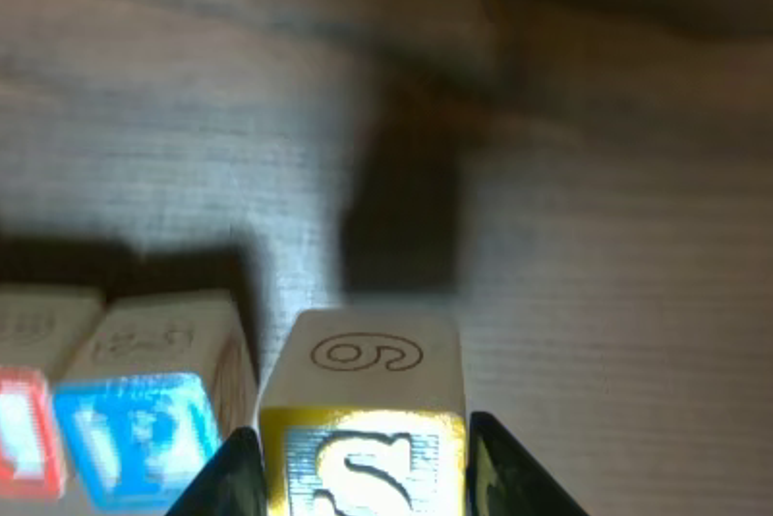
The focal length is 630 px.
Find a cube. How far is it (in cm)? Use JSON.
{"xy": [364, 395], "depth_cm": 9.0}
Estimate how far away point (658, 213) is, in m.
0.13
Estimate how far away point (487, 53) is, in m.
0.11
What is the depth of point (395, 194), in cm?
12.7
